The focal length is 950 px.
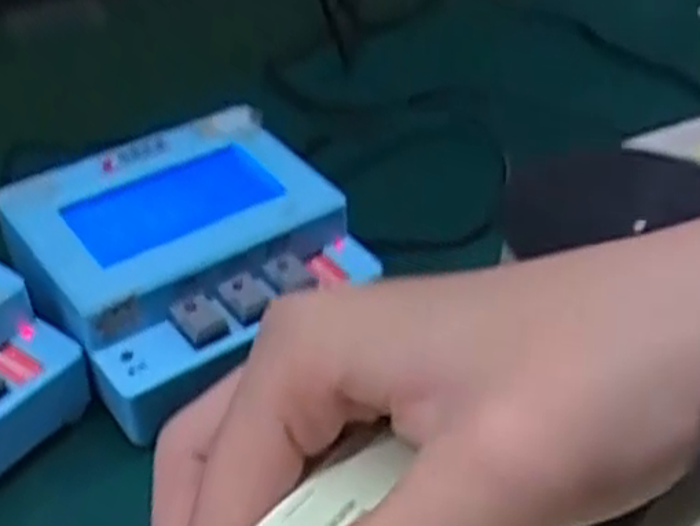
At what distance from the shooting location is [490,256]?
0.395 meters

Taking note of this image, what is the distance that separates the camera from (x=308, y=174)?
350mm

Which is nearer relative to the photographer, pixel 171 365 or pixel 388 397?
pixel 388 397

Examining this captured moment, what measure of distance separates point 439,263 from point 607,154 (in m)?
0.082

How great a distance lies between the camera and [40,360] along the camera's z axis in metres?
0.304

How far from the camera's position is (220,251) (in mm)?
322

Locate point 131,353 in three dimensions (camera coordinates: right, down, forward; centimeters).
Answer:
(-7.0, 2.9, 30.5)

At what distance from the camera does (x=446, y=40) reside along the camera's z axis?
1.950 ft

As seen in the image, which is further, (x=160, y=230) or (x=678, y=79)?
(x=678, y=79)

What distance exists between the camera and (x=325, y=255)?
344 millimetres

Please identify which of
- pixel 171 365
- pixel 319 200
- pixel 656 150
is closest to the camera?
pixel 171 365

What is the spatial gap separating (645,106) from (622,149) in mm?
178

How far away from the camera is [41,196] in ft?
1.098

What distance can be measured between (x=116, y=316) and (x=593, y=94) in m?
0.362

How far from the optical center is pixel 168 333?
0.310 meters

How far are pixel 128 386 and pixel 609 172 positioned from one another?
0.693 feet

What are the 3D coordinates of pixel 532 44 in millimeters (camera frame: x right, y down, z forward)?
(106, -127, 547)

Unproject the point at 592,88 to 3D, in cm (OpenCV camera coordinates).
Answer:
(14.5, -10.4, 56.2)

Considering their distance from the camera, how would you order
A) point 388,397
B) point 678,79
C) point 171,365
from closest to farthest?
point 388,397, point 171,365, point 678,79

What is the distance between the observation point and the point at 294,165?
356mm

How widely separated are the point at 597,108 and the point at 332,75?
0.189 m

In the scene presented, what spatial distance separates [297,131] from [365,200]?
2.01 inches
